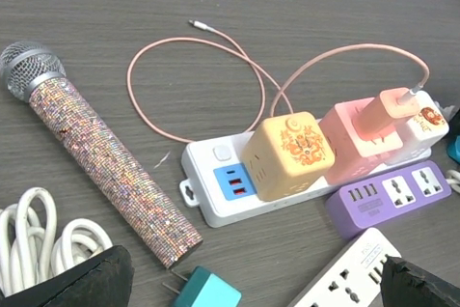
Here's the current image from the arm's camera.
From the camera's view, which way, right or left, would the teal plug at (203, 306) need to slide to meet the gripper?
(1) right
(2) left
1
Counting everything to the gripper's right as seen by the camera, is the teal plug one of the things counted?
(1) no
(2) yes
1
